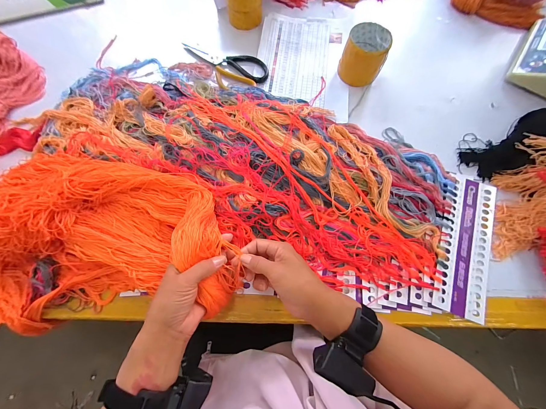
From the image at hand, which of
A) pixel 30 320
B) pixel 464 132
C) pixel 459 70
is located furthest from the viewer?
pixel 459 70

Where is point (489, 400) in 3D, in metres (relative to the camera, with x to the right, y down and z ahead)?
(0.225, 0.204, 0.243)

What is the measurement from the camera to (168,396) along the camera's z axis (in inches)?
10.69

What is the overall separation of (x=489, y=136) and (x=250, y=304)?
568mm

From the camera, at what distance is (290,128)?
0.43 meters

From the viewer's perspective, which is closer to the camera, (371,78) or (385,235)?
(385,235)

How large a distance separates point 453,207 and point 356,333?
30.5cm

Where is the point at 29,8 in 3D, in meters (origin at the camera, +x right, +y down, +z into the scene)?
(-0.593, -0.478, 0.570)

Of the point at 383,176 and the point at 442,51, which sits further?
the point at 442,51

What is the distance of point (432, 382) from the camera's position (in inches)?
10.38

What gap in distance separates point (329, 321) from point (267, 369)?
0.396ft

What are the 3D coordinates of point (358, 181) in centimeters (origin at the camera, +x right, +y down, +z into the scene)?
(15.0, -4.1, 41.0)

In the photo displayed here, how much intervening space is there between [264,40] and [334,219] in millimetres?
456

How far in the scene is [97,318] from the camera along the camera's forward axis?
37.0 centimetres

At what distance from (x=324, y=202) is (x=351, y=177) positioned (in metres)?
0.07

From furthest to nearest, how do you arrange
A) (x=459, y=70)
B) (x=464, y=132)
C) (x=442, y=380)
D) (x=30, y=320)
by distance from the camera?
(x=459, y=70), (x=464, y=132), (x=30, y=320), (x=442, y=380)

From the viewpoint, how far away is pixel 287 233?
15.24 inches

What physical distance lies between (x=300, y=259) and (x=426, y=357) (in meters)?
0.18

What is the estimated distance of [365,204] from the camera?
15.91 inches

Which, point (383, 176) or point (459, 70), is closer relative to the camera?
point (383, 176)

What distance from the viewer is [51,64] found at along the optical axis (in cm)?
52.2

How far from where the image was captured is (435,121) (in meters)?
0.49

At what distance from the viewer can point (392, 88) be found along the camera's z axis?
51.5 cm
